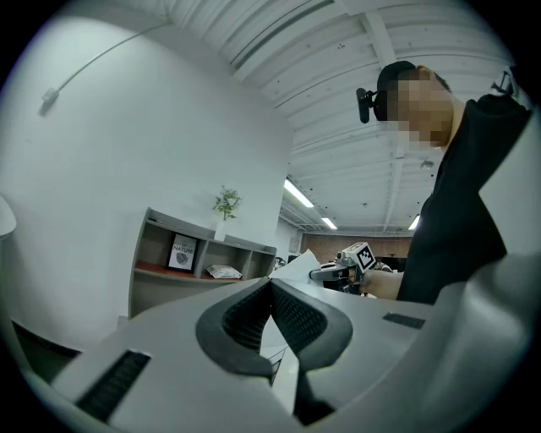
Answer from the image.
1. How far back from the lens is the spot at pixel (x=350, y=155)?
From where the picture was taken, the spot at pixel (x=350, y=155) is about 6 feet away.
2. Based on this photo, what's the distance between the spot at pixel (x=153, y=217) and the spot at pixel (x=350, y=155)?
The spot at pixel (x=153, y=217) and the spot at pixel (x=350, y=155) sit about 8 feet from each other.
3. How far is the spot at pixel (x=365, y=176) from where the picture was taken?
The distance from the camera to the spot at pixel (x=365, y=176) is 7 feet.
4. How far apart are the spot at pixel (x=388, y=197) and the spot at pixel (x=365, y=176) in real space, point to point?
As the crow flies, the spot at pixel (x=388, y=197) to the spot at pixel (x=365, y=176) is 4 feet.
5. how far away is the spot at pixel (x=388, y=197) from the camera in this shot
The distance from the camera to the spot at pixel (x=388, y=197) is 8 feet.
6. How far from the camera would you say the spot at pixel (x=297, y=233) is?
The spot at pixel (x=297, y=233) appears at a camera distance of 17 feet.
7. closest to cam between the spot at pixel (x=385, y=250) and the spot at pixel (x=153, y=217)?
Of the spot at pixel (x=153, y=217) and the spot at pixel (x=385, y=250), the one nearer the lens is the spot at pixel (x=153, y=217).
